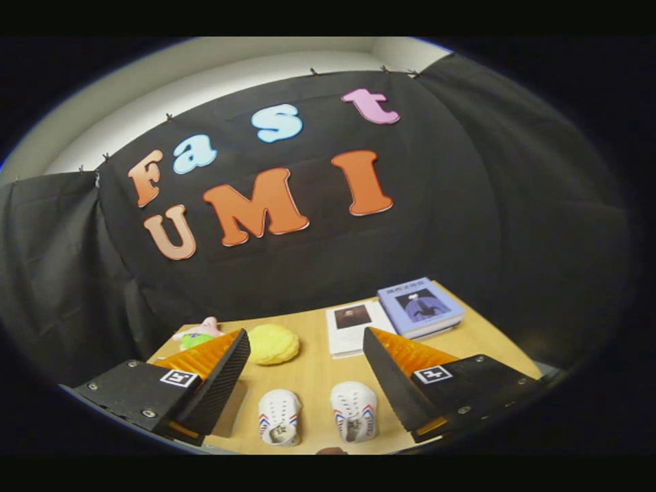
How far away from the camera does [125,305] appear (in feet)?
2.66

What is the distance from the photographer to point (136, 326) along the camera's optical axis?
32.53 inches

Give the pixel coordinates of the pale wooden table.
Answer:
(314, 375)

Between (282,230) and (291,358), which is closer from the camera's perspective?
(291,358)

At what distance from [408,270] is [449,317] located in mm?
484

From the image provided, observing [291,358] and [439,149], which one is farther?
[439,149]

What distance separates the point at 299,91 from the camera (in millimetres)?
717

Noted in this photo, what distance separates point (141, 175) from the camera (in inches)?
30.96

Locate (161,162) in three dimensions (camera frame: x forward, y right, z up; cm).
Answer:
(78.1, -77.8, 47.4)

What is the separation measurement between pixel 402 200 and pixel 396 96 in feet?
1.76

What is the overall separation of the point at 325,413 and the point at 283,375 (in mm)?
186

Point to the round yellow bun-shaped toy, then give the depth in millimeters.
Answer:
(272, 344), 490 millimeters

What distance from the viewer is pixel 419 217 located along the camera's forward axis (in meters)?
0.84

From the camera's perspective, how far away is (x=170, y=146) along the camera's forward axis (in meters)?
0.76

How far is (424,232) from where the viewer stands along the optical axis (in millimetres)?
854

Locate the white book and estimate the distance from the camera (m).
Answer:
[353,328], 0.589 m

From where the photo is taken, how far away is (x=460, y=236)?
831mm

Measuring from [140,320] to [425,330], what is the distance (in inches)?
53.38

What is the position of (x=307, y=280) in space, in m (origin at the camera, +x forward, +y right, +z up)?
(0.909, -0.082, -0.163)

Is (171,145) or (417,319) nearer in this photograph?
(417,319)
